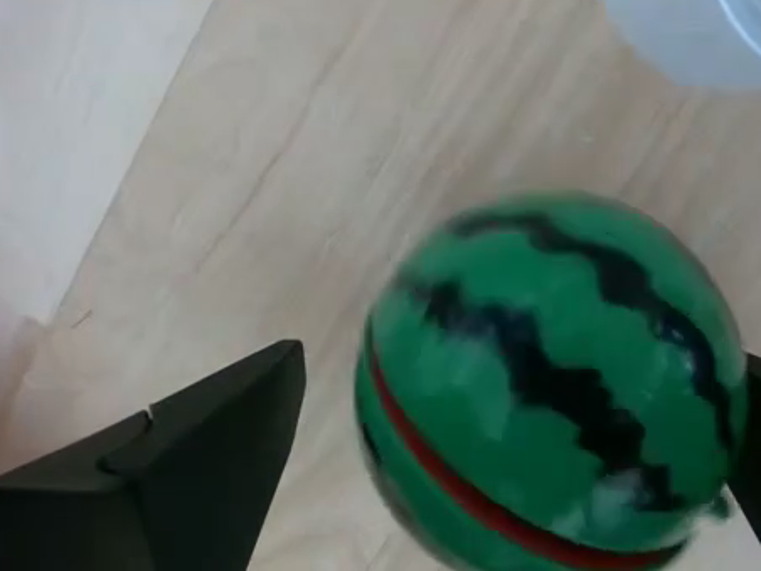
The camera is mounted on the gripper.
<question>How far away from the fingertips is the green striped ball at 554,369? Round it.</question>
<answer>Around 4 centimeters</answer>
